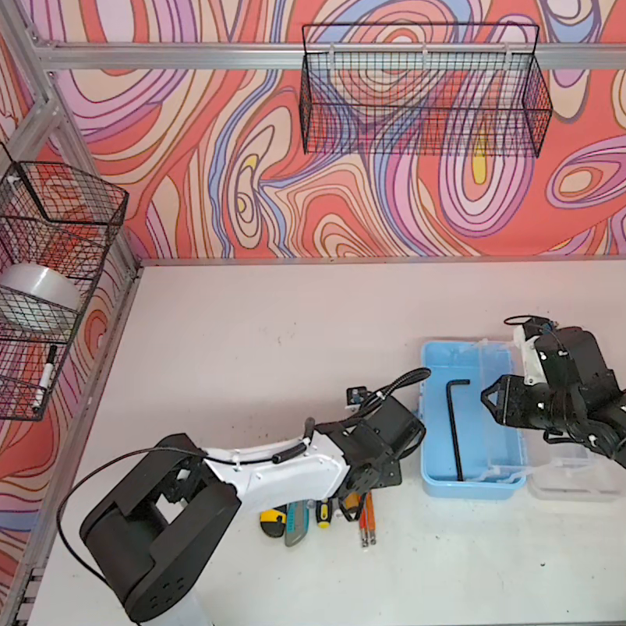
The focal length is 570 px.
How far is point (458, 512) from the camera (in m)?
0.890
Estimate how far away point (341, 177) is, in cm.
113.0
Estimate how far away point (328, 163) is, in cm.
110.6
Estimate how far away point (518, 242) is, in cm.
125.7
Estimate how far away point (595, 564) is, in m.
0.846
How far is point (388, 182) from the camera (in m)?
1.139
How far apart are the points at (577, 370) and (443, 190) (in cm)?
62.3
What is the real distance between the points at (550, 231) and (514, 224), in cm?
8.6
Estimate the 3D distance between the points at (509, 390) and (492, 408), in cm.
6.6
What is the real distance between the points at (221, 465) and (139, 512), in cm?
7.5
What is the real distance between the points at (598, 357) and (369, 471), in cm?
29.1
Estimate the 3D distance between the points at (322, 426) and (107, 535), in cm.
25.4
